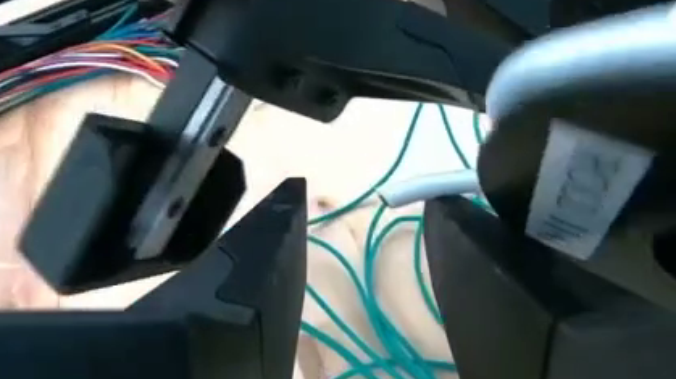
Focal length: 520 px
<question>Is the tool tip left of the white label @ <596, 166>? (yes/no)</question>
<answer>yes</answer>
